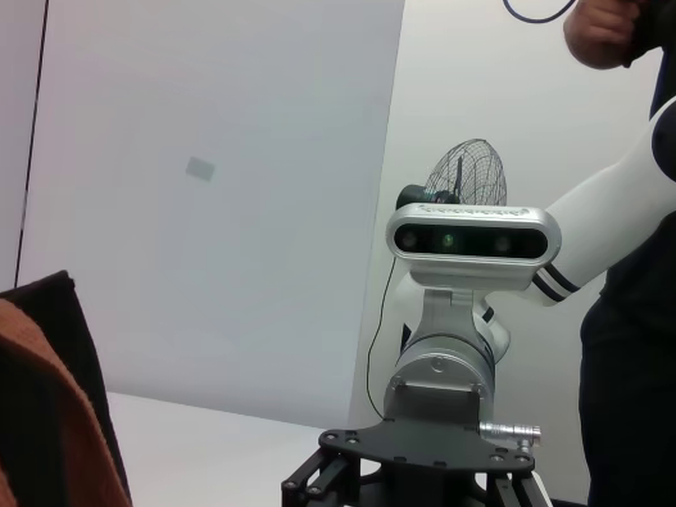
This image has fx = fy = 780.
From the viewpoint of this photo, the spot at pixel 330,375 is 862 mm away.
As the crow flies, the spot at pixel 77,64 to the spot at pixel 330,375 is 439 mm.
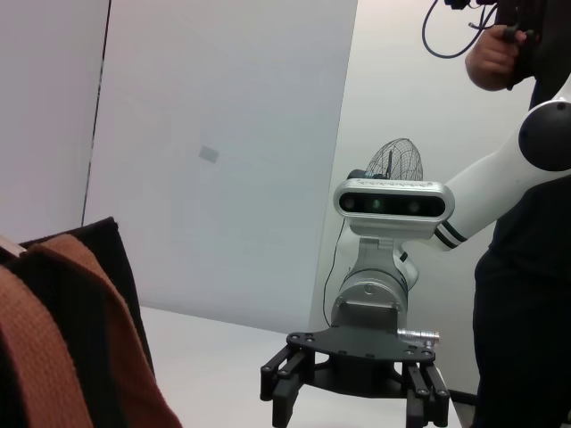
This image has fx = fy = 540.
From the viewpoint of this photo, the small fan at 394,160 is 2167 mm away.
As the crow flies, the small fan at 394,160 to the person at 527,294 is 1273 mm.
